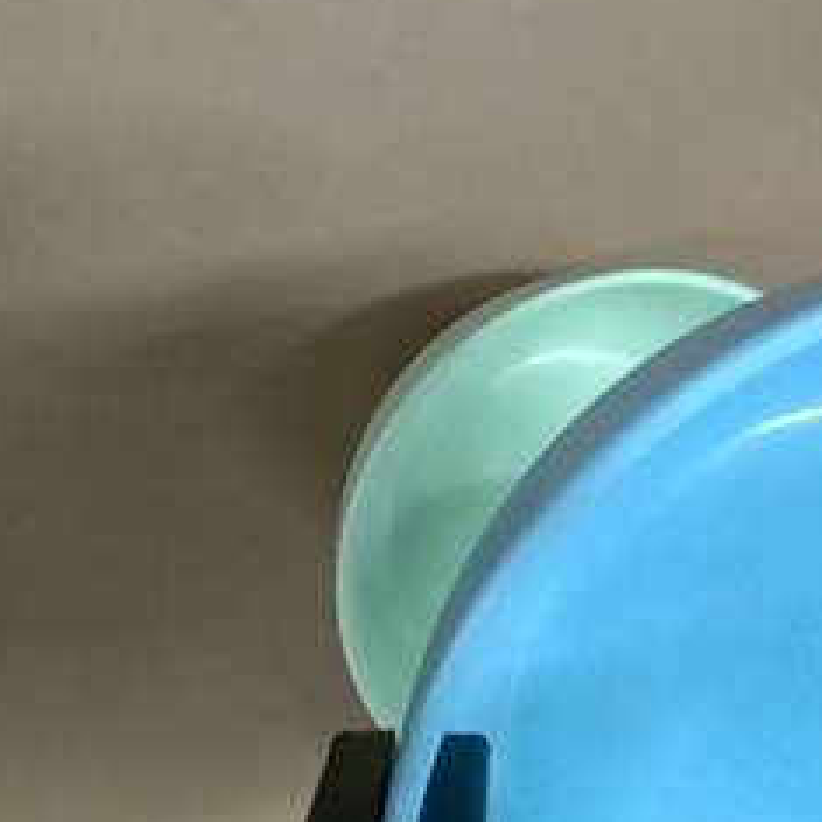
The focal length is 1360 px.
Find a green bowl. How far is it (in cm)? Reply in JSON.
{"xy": [491, 452], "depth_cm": 33.4}
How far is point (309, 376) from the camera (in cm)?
33.8
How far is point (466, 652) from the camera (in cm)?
13.4
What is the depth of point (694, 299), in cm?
32.5
